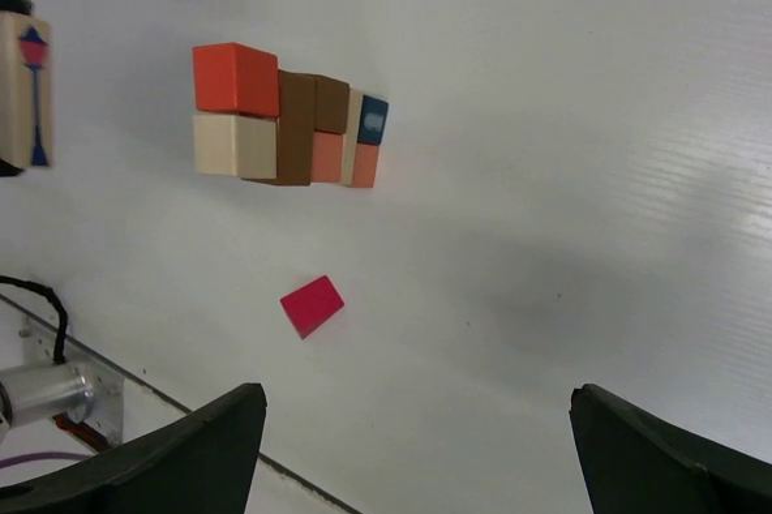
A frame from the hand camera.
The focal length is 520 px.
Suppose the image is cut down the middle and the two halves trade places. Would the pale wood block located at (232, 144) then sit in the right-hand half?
yes
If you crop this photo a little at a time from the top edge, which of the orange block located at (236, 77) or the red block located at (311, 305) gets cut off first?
the orange block
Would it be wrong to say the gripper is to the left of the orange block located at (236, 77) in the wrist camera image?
yes
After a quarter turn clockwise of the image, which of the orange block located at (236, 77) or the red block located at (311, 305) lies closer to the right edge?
the orange block
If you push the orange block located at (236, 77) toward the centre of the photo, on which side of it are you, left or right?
left
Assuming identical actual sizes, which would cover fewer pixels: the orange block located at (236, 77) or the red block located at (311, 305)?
the red block
